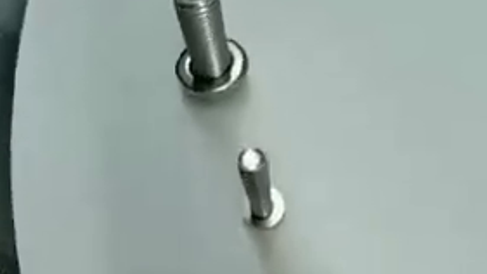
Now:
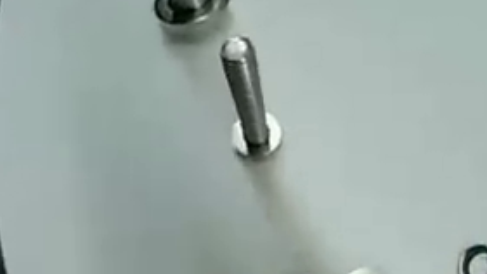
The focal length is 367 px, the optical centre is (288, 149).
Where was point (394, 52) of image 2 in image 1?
[395, 133]
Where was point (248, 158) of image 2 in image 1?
[252, 226]
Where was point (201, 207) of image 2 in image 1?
[209, 263]
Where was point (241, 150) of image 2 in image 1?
[247, 219]
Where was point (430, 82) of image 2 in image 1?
[424, 164]
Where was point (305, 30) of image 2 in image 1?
[316, 103]
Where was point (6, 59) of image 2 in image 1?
[30, 87]
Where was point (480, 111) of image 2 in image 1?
[467, 195]
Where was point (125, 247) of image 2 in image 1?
out of view
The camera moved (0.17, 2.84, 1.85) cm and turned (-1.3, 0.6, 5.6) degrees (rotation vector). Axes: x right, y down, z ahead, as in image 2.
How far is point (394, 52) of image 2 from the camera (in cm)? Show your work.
Same point in image 1: (395, 133)
Lens distortion: too large to triangulate
Depth by eye ≈ 16.7 cm
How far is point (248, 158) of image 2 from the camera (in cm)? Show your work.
Same point in image 1: (252, 226)
Lens distortion: small
With the camera's turn undone = (252, 226) rotated by (1.3, -0.6, -5.6) degrees = (256, 221)
Shift in y = 221 - 158 = 63 px
Pixels from centre = 221 - 149 = 72 px
Depth = (focal length * move down - pixels from centre * move ahead) / shift = (367 * 2.84 - 72 * 1.85) / 63 = (1042.28 - 133.2) / 63 = 909.08 / 63 = 14.4 cm
